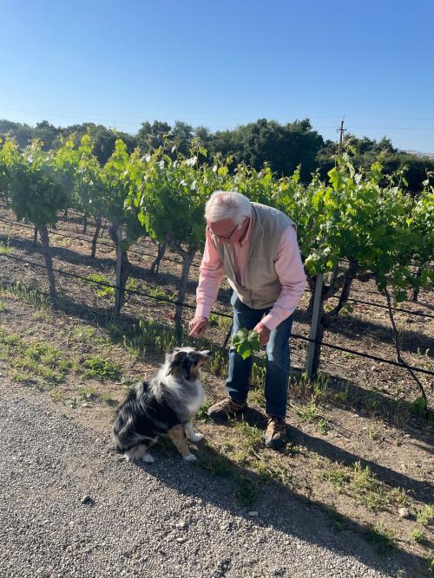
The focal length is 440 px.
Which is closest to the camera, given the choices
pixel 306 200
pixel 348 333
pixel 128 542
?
pixel 128 542

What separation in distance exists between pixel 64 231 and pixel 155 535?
40.4 ft

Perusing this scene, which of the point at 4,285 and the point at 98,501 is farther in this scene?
the point at 4,285

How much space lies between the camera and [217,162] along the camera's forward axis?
7.70 meters

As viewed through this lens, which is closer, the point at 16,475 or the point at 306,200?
the point at 16,475

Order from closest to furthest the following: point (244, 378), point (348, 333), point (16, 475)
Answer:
point (16, 475)
point (244, 378)
point (348, 333)

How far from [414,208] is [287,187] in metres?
1.90

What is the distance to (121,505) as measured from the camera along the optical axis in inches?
125

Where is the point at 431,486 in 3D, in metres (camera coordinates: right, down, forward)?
(1.79, 1.64, 3.64)

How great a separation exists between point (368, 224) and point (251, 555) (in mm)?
3429

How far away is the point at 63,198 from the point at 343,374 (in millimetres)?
5464

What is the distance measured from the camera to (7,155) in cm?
859

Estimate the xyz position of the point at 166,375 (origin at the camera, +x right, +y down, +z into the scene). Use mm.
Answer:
(-410, 700, 3537)

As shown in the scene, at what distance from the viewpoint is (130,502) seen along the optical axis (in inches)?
127

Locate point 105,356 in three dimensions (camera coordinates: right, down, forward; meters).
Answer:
(-1.40, 0.85, 5.52)

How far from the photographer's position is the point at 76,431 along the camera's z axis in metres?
4.02

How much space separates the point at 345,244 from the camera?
4.88 m

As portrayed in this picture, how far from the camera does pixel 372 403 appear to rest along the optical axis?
4.80 meters

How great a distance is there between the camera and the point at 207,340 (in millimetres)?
6273

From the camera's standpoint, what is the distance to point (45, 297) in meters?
7.43

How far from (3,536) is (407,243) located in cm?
462

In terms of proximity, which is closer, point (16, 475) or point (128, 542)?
point (128, 542)

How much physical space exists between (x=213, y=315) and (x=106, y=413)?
10.3 ft
